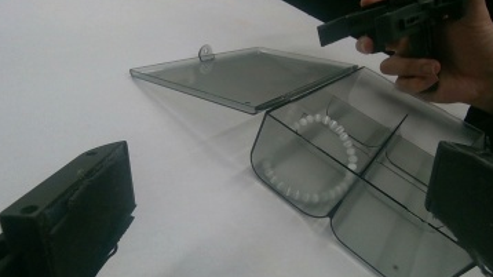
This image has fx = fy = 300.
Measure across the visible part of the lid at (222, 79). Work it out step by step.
Real size ≈ 15.3 cm
Opposite edges: (131, 75), (323, 84)
Size in the image = √((323 - 131)² + (84 - 75)²) = 192 px
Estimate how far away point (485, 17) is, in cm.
28.2
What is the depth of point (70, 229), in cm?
6.3
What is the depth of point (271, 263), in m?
0.148
